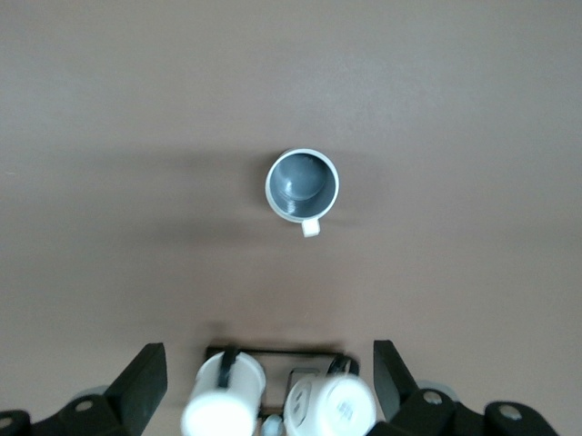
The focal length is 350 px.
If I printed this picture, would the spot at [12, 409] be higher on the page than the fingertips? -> No.
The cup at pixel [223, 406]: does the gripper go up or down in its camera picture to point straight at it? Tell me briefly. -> Move the hand down.
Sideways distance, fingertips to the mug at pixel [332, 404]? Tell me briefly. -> Something like 5.9 cm to the right.
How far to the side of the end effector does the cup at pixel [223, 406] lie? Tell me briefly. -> About 6.9 cm to the left.
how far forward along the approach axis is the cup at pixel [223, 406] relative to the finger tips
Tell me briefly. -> Roughly 22.8 cm.
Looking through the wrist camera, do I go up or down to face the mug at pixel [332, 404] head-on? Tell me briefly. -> That's a move down.
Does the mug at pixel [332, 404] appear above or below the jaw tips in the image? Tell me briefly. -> The mug at pixel [332, 404] appears below the jaw tips in the image.
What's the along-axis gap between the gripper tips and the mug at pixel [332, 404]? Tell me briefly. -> Roughly 22.9 cm ahead of the tips.
